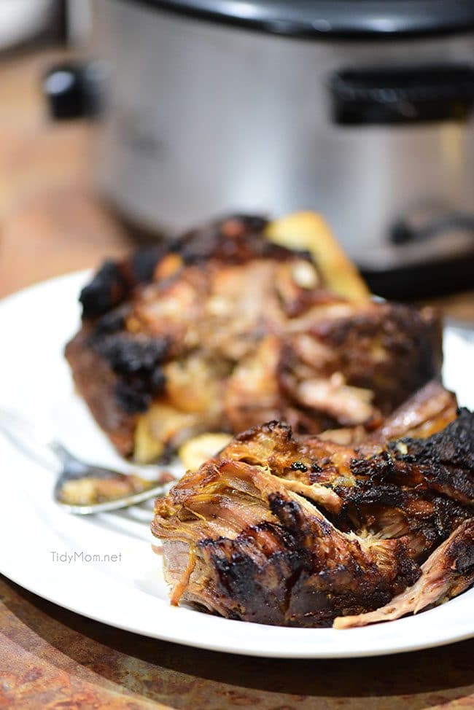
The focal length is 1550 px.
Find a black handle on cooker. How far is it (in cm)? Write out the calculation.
Location: (74, 90)
Opposite edges: (48, 108), (104, 67)
Span in pixels = √((104 - 48)² + (108 - 67)²) = 69 px
Real span ≈ 4.1 cm
Depth = focal length × real span / span in pixels = 1550 × 4.1 / 69 = 92.1 cm
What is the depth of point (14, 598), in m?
0.604
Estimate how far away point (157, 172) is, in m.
0.901
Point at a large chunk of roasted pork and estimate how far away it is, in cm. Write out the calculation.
Location: (241, 342)
Opposite edges: (71, 342), (439, 348)
Span in pixels = √((439 - 71)² + (348 - 342)²) = 368 px
Real span ≈ 16.7 cm
Depth = focal length × real span / span in pixels = 1550 × 16.7 / 368 = 70.3 cm
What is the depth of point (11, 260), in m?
0.951
